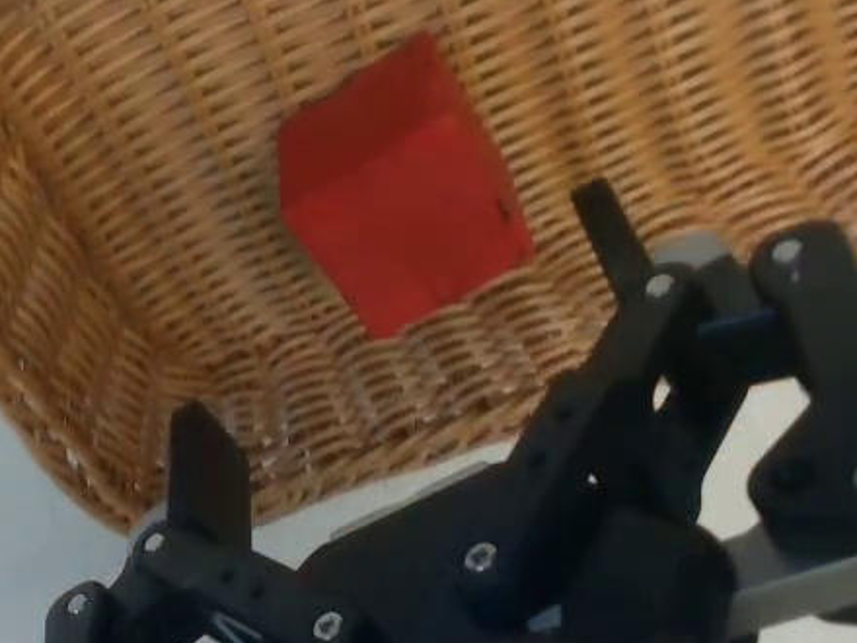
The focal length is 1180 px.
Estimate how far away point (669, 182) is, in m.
0.360
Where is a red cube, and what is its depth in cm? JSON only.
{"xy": [402, 186], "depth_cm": 30.6}
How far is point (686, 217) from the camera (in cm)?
35.9
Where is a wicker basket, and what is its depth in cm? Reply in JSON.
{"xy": [18, 289], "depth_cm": 34.8}
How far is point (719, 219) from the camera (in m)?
0.356
